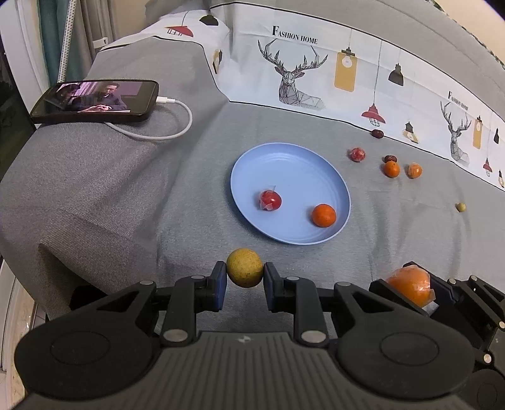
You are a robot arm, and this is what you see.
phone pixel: column 95, row 101
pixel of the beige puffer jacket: No beige puffer jacket in this image
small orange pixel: column 323, row 215
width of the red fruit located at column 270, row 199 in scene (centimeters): 3
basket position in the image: No basket in this image
